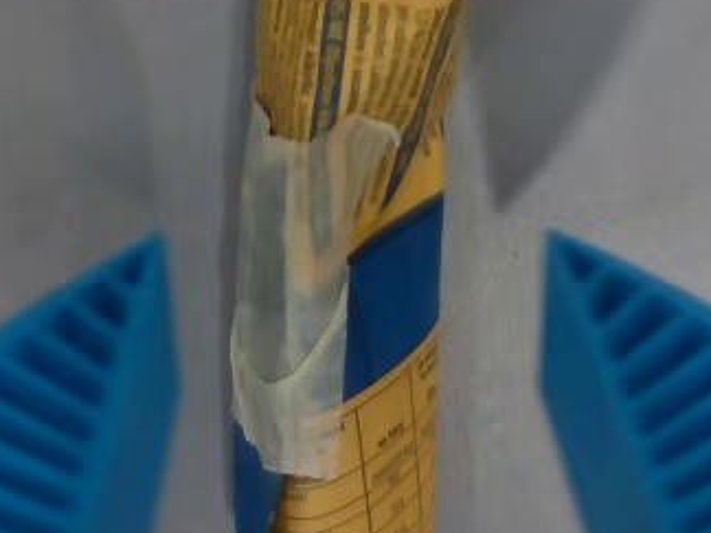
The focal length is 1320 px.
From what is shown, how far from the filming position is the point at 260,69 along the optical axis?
0.188m

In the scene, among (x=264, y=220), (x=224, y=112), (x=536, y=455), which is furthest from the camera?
(x=536, y=455)

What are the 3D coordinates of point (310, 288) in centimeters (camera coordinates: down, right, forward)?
(0.3, -0.6, 19.1)

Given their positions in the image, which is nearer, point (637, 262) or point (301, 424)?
point (301, 424)

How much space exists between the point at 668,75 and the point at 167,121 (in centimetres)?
8.1

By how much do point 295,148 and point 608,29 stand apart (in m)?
0.060

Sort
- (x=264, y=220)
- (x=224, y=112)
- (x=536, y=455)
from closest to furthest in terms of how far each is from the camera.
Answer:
(x=264, y=220) → (x=224, y=112) → (x=536, y=455)

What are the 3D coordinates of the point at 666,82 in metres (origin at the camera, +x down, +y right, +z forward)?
(-0.030, 0.050, 0.214)

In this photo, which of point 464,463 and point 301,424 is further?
point 464,463

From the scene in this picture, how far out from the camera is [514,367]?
237 millimetres

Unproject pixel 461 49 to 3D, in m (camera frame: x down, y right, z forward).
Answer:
(-0.035, 0.017, 0.212)

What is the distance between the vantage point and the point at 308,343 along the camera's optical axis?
0.194 m

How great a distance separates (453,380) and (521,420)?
1.5cm

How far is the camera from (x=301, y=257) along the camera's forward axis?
7.43 inches

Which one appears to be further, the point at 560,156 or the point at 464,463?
the point at 464,463

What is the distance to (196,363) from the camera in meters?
0.236

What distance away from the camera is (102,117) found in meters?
0.216

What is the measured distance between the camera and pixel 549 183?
0.222m

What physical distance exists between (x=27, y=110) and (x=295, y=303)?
0.059m

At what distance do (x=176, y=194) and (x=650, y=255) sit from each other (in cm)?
8.1

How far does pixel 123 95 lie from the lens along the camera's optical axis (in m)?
0.215

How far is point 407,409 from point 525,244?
0.036 metres

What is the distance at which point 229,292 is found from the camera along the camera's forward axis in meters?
0.230
